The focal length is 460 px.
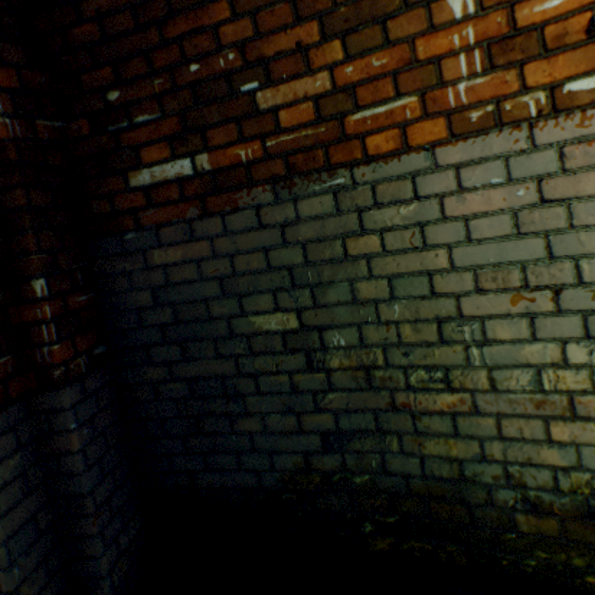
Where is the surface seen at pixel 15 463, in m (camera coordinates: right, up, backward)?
(-1.11, -0.64, -1.87)

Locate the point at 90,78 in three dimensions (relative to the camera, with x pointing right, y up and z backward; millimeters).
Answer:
(-934, 988, -1971)

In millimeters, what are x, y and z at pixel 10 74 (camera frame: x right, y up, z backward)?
(-1171, 914, -1784)

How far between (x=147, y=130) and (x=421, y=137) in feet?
3.93

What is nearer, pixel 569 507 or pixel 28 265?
pixel 569 507

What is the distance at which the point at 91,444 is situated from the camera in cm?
209

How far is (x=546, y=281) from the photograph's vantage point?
1560 millimetres

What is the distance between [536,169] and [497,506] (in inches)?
49.5

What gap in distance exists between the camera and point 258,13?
1686 mm

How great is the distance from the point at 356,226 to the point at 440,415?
805mm

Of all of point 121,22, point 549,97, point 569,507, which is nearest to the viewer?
point 549,97

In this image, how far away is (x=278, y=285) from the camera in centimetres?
199

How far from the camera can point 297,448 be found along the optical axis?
2153 mm

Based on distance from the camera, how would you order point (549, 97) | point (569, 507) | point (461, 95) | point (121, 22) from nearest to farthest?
point (549, 97) < point (461, 95) < point (569, 507) < point (121, 22)

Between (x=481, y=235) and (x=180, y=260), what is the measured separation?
129cm

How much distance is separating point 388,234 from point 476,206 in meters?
0.33

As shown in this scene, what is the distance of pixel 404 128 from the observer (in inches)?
63.9

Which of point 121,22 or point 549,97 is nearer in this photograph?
point 549,97

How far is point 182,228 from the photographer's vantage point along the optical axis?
208 centimetres

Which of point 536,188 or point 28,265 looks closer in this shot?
point 536,188

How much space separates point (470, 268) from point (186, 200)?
123 cm

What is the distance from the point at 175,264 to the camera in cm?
214

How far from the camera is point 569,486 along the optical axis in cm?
170
